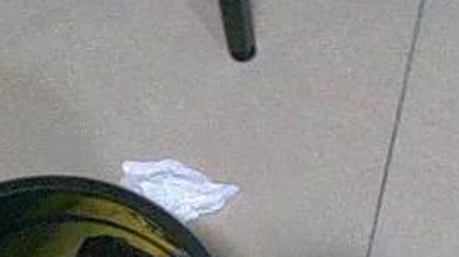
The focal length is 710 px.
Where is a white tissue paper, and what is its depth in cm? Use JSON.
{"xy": [169, 183], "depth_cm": 70.9}
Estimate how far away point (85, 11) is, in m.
0.768
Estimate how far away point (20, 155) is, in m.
0.720
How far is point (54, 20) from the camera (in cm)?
76.6
